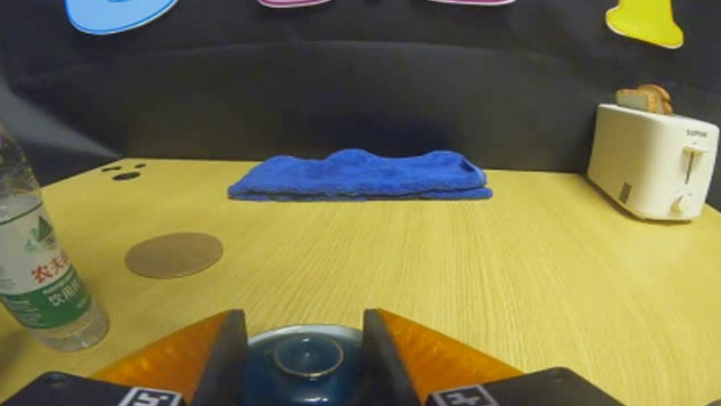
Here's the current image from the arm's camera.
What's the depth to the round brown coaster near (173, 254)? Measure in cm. Somewhere near 32.1cm.
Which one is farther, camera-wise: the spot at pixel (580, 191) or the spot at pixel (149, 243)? The spot at pixel (580, 191) is further.
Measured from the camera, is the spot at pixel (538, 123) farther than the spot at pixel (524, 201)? Yes
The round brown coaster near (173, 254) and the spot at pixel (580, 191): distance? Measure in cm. About 55.6cm apart.
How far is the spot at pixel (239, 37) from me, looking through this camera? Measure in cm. I'd say 49.2cm.
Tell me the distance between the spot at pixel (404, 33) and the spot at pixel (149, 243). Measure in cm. Close to 46.2cm.
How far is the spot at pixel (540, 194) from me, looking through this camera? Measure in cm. I'd estimate 47.8cm.
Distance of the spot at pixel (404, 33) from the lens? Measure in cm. The depth is 47.4cm.
